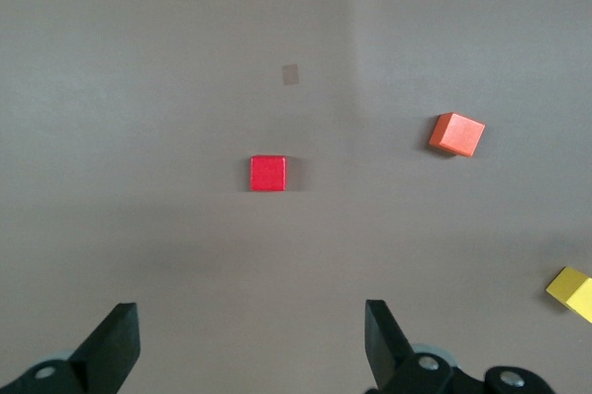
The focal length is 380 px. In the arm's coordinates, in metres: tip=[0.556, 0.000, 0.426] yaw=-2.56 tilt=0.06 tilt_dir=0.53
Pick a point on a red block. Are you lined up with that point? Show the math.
Red block: at (267, 168)
Spot straight below the gripper: (290, 180)
Gap right in the image: about -0.030 m
Gap up in the image: about 0.022 m
Image right, in the arm's axes = (cos(yaw), sin(yaw)) = (cos(-2.56), sin(-2.56)) = (-0.836, -0.549)
Image up, in the arm's axes = (-sin(yaw), cos(yaw)) = (0.549, -0.836)
Move = gap right * image right + gap up * image up = -0.030 * (-0.836, -0.549) + 0.022 * (0.549, -0.836) = (0.037, -0.002) m
Target = tip + move = (0.556, 0.000) + (0.037, -0.002) = (0.593, -0.002) m
Distance to move = sqrt(0.037^2 + (-0.002)^2) = 0.037 m
Lined up (within 0.02 m)? 0.037 >= 0.02, so no
